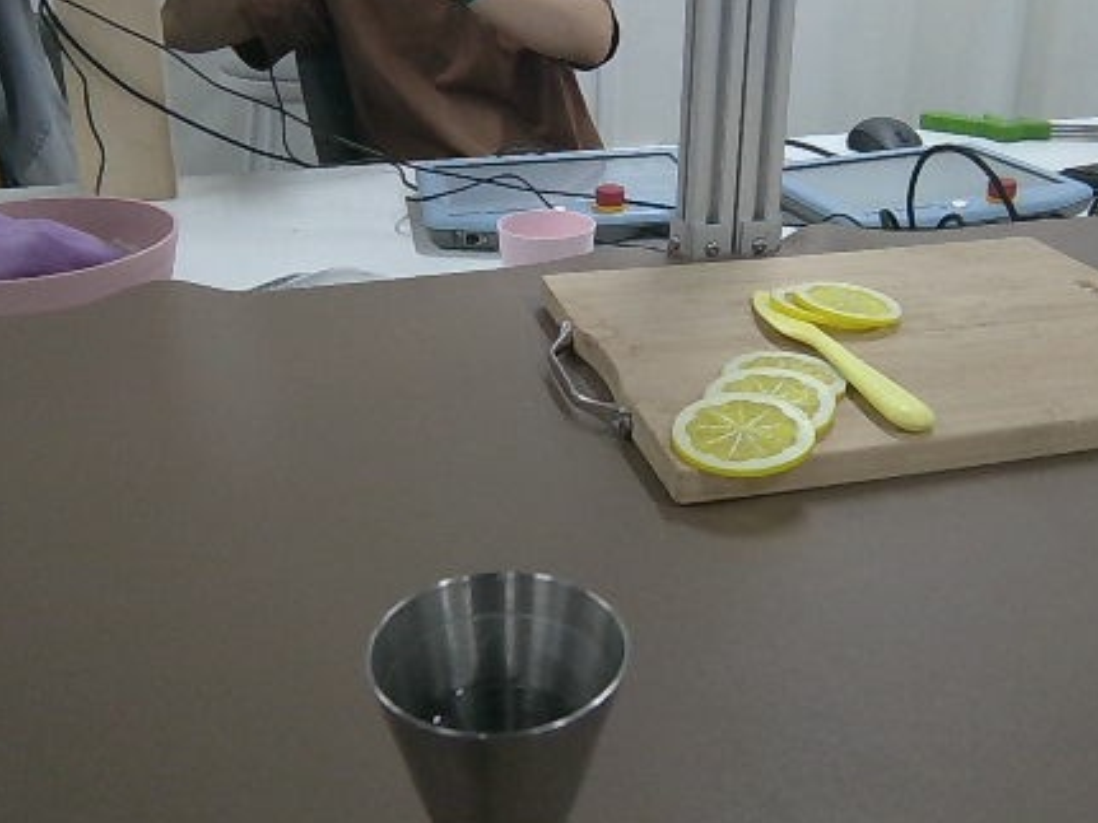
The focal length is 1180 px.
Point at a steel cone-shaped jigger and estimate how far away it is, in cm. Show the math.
Location: (492, 668)
Endpoints: (376, 691), (581, 768)
Size in the image = √((581 - 376)² + (768 - 691)²) = 219 px
True size ≈ 3.9 cm
Distance from the camera = focal length × true size / size in the image = 1180 × 3.9 / 219 = 21.0 cm
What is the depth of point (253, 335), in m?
0.638
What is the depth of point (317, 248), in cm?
109.1
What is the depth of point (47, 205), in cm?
89.7
